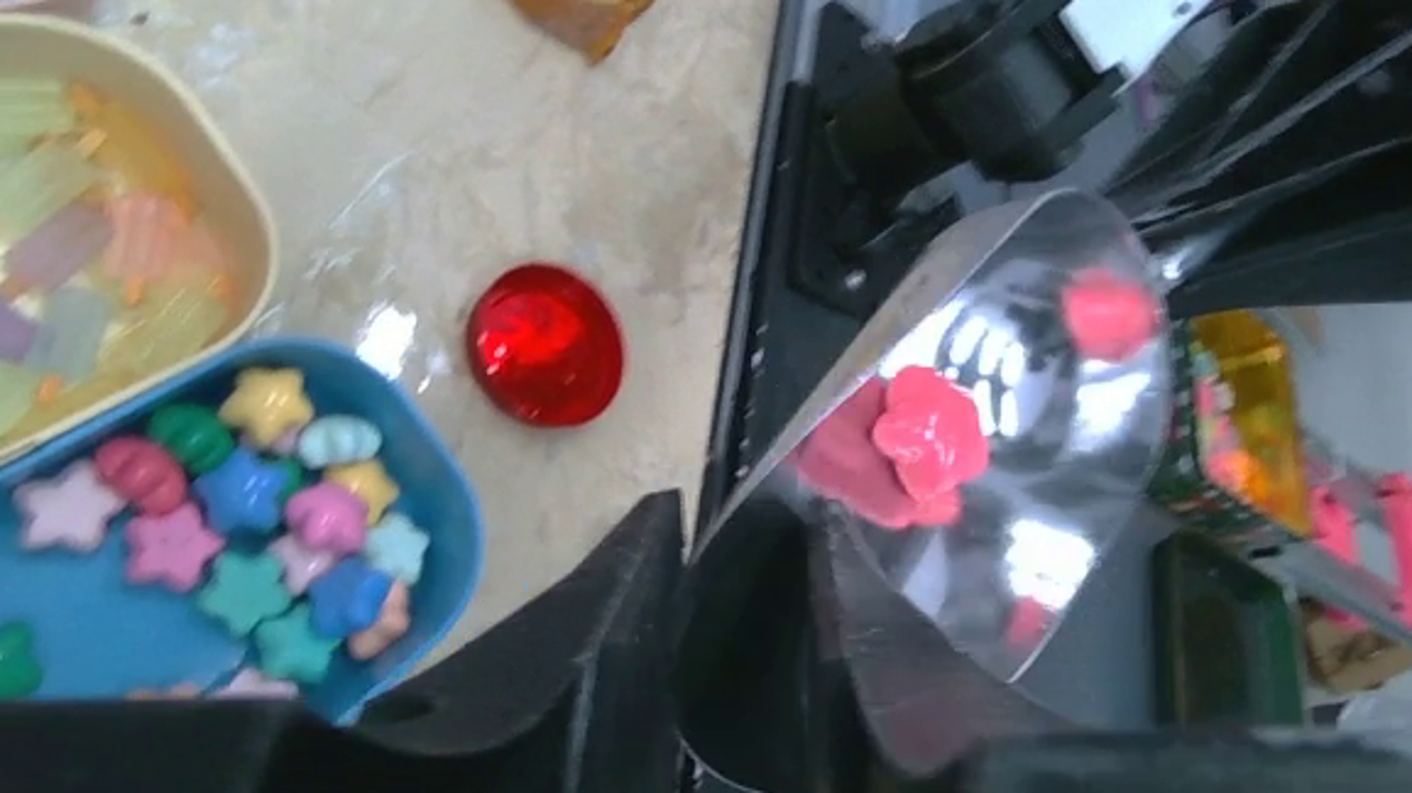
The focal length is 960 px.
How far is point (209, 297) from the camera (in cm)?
28.1
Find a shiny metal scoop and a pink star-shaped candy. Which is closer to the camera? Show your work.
Shiny metal scoop: at (1075, 422), depth ≈ 17.5 cm
Pink star-shaped candy: at (69, 507), depth ≈ 24.6 cm
Compare the depths: 17.5 < 24.6
Closer: shiny metal scoop
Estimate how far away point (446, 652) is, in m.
0.317
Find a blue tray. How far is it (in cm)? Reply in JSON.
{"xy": [111, 640], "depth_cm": 25.2}
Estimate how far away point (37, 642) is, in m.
0.242
